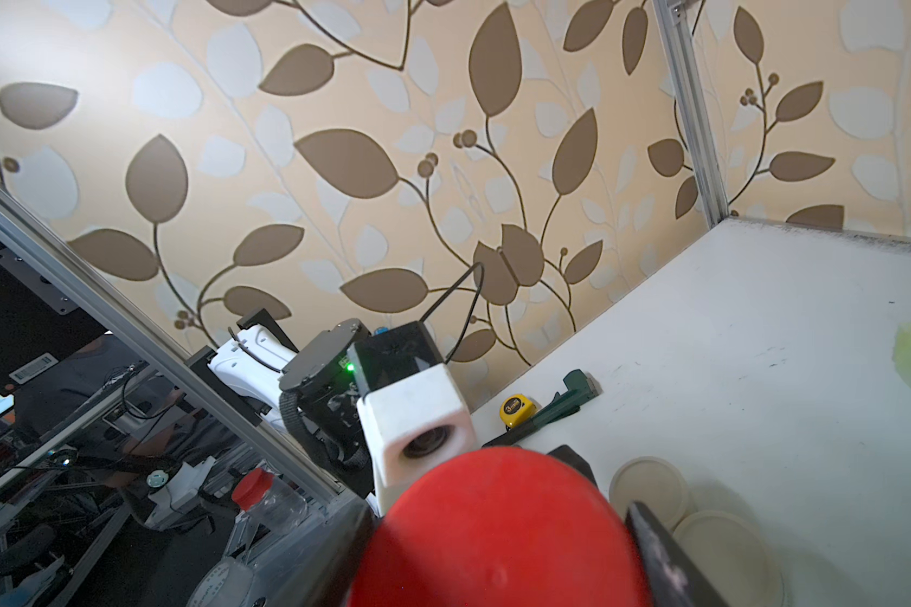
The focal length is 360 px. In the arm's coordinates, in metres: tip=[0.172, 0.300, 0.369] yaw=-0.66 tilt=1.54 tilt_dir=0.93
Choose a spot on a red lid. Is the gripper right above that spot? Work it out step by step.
Red lid: at (502, 554)
Where the gripper would land: (496, 526)
Error right in the image ≈ 0.006 m
Error up in the image ≈ -0.013 m
Image right, in the arm's axes = (cos(yaw), sin(yaw)) = (cos(-0.66), sin(-0.66)) = (0.790, -0.613)
Image up, in the arm's axes = (-sin(yaw), cos(yaw)) = (0.613, 0.790)
Move = error right * image right + error up * image up = 0.006 * (0.790, -0.613) + (-0.013) * (0.613, 0.790) = (-0.003, -0.014) m
New position = tip + move = (0.172, 0.300) + (-0.003, -0.014) = (0.169, 0.286) m
Distance to move = sqrt((-0.003)^2 + (-0.014)^2) = 0.014 m
Lined up (within 0.02 m)? 0.014 < 0.02, so yes
